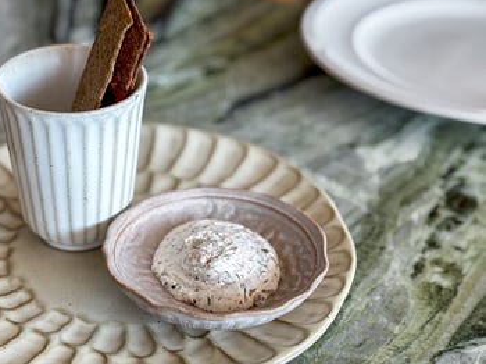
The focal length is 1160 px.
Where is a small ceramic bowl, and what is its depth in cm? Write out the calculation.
Pixel: (225, 207)
Opposite edges: (103, 249), (325, 254)
Size in the image = √((325 − 103)² + (254 − 249)²) = 222 px
True size ≈ 11.0 cm
Depth = focal length × true size ÷ size in the image = 1160 × 11.0 ÷ 222 = 57.5 cm
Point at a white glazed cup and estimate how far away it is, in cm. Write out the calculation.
Pixel: (67, 146)
Opposite edges: (42, 47), (93, 247)
Size in the image = √((93 − 42)² + (247 − 47)²) = 206 px
True size ≈ 10.3 cm
Depth = focal length × true size ÷ size in the image = 1160 × 10.3 ÷ 206 = 58.0 cm
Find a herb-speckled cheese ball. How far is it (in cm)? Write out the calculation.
Pixel: (217, 266)
Opposite edges: (154, 254), (279, 277)
Size in the image = √((279 − 154)² + (277 − 254)²) = 127 px
True size ≈ 6.0 cm
Depth = focal length × true size ÷ size in the image = 1160 × 6.0 ÷ 127 = 54.8 cm
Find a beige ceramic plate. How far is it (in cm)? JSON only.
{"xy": [78, 296], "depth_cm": 57.4}
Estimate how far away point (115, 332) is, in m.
0.552
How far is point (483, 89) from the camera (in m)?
0.717
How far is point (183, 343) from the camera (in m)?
0.544
